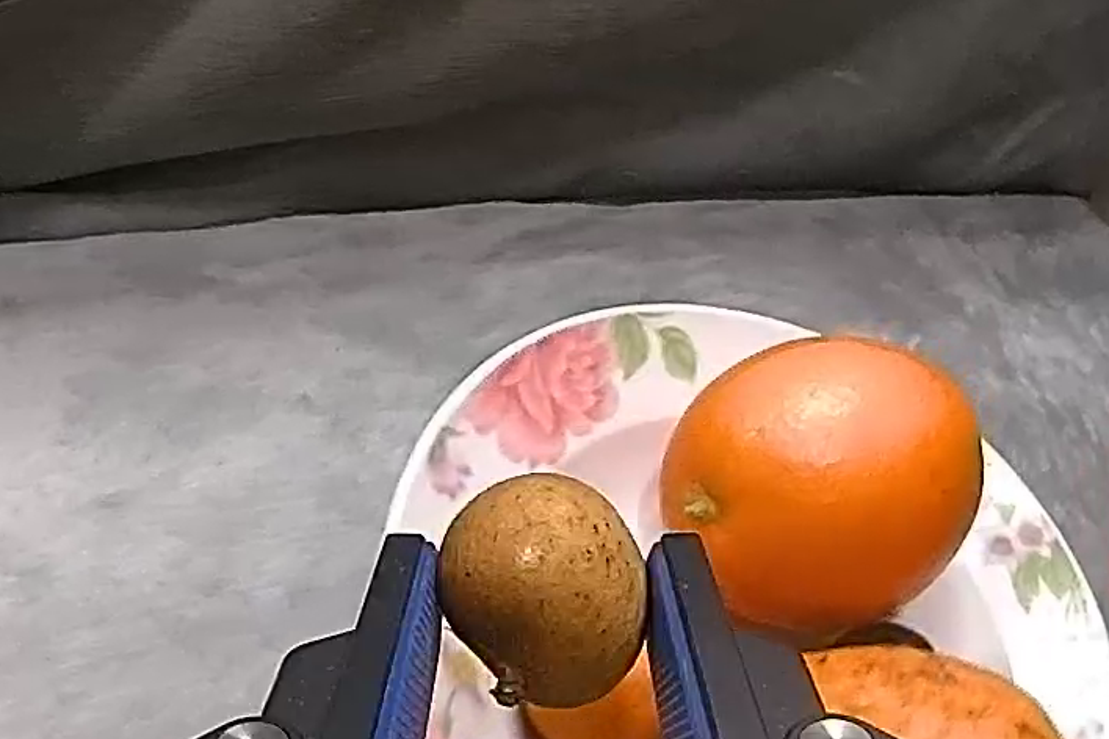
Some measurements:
[request] Looking from the camera, where would a wedge on the small brown fruit seen at (541, 564) stop it from drifting sideways into the small orange seen at (818, 465), right or left?
Options: left | right
[reply] right
[request] Which way should the camera turn, left or right, for the small orange seen at (818, 465) to leave the frame before whatever is at the centre of the current view does?
Options: left | right
[reply] left
[request] Which fits the blank to make this false, farther from or closer to: 'the small orange seen at (818, 465) is ___ the camera than the small brown fruit seen at (541, 564)'?
Options: farther from | closer to
[reply] closer to
